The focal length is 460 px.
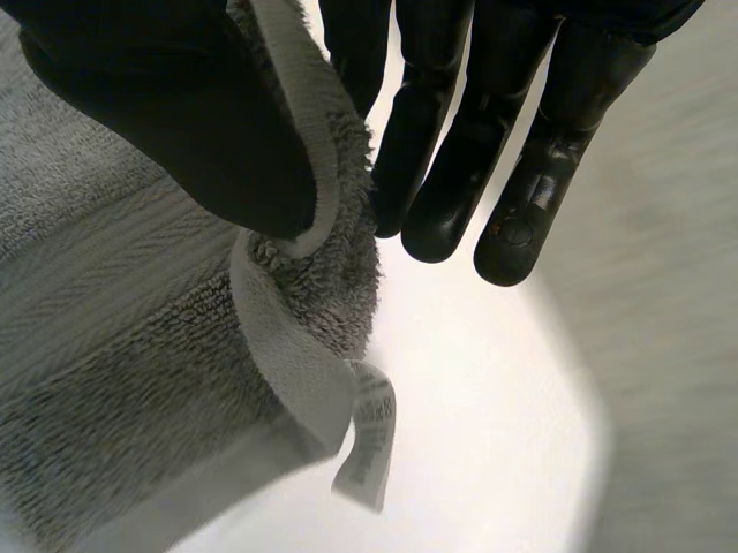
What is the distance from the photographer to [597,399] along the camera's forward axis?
23.73 inches

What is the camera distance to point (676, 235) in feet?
1.744

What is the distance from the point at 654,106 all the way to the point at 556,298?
261 mm

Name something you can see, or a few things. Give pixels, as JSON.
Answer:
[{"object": "small label", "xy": [369, 442]}]

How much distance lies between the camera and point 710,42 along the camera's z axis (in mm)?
472

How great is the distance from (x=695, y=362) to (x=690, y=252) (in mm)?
138

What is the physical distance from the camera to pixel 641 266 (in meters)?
0.560

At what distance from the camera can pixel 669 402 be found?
579 millimetres

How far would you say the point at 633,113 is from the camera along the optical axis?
52.6 centimetres

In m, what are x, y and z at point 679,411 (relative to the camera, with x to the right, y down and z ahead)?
(0.402, 0.178, 0.575)

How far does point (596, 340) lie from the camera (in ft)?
2.004

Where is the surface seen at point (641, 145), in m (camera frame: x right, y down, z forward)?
(0.325, -0.149, 0.529)

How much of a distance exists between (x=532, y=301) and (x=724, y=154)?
257 mm

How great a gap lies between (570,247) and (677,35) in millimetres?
260

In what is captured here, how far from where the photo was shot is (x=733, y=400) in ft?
1.767
